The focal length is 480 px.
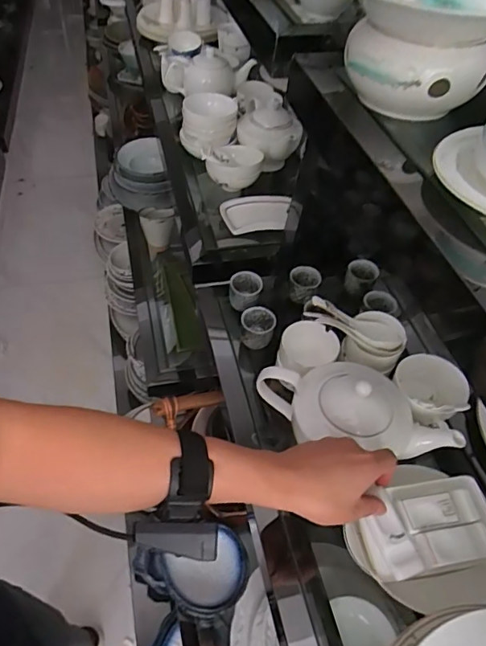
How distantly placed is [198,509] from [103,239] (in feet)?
5.552

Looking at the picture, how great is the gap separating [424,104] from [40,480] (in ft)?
1.457

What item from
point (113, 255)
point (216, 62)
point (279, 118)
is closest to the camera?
point (279, 118)

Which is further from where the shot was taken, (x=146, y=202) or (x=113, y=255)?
(x=113, y=255)

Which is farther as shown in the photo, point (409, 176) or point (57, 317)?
point (57, 317)

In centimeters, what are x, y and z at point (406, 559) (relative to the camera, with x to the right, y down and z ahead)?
(15.7, 22.8, 47.6)

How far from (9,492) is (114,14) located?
96.50 inches

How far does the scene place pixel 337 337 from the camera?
66.4 cm

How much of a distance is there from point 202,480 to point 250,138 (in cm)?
74.5

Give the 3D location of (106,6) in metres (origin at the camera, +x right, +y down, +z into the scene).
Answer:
(-0.650, -1.508, 2.252)

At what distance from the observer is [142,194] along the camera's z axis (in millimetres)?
1355

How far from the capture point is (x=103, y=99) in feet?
8.461

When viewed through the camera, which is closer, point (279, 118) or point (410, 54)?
point (410, 54)

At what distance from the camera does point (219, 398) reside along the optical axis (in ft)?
2.646

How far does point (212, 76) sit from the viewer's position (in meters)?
1.099

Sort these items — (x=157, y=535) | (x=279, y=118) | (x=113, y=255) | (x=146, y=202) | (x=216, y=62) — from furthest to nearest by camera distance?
(x=113, y=255), (x=146, y=202), (x=216, y=62), (x=279, y=118), (x=157, y=535)

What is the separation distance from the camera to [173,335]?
55.45 inches

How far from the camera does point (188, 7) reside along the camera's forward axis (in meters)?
1.356

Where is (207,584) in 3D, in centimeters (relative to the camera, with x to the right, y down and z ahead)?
(-5.7, 41.8, 76.7)

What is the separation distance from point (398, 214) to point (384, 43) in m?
1.634

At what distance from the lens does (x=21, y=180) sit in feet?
8.389

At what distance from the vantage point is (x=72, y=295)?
2.041m

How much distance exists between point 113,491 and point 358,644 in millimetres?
473
